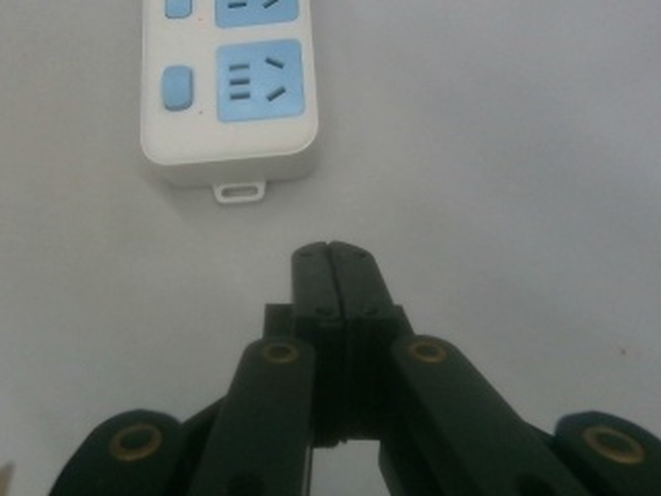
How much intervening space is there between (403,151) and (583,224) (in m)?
0.079

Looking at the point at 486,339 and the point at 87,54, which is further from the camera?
the point at 87,54

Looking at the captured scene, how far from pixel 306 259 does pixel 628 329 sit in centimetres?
14.4

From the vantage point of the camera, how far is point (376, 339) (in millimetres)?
83

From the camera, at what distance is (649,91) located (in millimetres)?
208

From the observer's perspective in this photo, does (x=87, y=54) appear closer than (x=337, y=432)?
No

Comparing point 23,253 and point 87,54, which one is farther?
point 87,54

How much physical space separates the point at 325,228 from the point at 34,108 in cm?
15.3

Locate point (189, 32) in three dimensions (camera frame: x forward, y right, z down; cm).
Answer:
(18.0, -5.9, -8.9)

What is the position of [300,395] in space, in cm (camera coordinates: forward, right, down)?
(6.3, -0.4, 2.1)

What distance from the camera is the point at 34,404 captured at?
6.89 inches

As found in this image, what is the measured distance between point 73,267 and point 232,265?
7.1 cm

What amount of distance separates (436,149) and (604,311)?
9.3 centimetres

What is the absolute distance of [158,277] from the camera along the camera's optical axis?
18.7cm

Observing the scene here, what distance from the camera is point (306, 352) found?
0.074 m

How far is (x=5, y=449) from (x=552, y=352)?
22.4 cm

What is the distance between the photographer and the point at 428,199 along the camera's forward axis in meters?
0.196

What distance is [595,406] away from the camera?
7.09 inches

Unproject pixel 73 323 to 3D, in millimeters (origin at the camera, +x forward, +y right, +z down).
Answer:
(183, -110, 32)

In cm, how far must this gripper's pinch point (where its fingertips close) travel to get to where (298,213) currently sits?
8.5

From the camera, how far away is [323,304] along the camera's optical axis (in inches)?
3.42

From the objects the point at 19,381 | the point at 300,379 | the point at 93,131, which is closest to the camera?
the point at 300,379

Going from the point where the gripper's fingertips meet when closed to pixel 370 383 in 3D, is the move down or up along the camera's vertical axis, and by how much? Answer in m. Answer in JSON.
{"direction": "down", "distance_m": 0.018}

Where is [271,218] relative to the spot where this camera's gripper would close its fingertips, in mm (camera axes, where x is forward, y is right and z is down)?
(81, -24, -19)

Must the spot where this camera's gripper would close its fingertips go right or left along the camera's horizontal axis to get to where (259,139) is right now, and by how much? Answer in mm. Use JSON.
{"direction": "left", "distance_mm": 26}

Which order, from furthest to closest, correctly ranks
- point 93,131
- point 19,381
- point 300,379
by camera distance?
point 93,131 > point 19,381 > point 300,379

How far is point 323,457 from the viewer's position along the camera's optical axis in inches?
6.86
